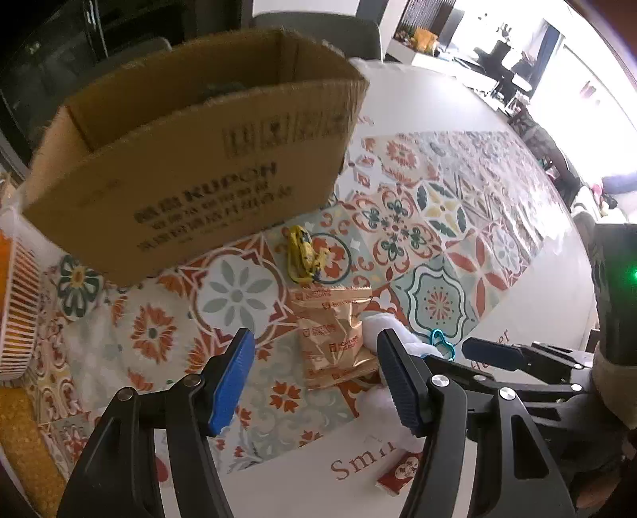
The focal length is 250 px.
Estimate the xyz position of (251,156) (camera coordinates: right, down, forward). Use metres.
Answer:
(-0.039, -0.070, 0.135)

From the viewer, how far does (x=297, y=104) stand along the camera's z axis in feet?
0.365

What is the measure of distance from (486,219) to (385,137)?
20.0 centimetres

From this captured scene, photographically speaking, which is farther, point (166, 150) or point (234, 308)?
point (234, 308)

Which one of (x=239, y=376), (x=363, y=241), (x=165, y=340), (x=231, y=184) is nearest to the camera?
(x=239, y=376)

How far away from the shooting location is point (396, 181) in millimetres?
290

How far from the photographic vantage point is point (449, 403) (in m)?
0.062

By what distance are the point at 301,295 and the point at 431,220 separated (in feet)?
0.646

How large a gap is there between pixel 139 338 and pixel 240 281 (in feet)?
0.384

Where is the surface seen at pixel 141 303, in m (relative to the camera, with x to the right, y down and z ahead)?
(-0.170, 0.032, 0.193)

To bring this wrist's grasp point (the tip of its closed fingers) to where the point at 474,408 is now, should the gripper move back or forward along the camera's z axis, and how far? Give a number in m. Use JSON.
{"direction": "back", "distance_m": 0.066}

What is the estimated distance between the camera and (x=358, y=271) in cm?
23.9

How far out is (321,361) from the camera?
0.609 ft

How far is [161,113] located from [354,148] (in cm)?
24.5

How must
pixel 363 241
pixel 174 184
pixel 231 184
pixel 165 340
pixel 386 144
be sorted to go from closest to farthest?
pixel 174 184
pixel 231 184
pixel 165 340
pixel 363 241
pixel 386 144

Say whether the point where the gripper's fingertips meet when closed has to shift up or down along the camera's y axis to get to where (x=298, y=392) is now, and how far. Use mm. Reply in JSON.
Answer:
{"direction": "down", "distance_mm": 70}

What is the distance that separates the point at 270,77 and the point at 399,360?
0.927ft

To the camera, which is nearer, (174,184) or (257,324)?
(174,184)

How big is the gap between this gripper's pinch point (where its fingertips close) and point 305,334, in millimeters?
61

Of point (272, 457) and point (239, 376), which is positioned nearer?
point (239, 376)

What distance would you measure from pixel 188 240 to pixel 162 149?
10.0 centimetres

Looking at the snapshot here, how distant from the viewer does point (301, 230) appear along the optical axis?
0.219 metres

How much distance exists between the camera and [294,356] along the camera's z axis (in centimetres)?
20.4

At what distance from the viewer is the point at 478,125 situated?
0.421m

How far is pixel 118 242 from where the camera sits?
0.133 m

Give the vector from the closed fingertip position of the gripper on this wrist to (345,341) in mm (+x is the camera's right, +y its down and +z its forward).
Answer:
(24, 20, 53)

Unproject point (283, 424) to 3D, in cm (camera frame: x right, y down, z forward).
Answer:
(-2.8, 13.3, 18.2)
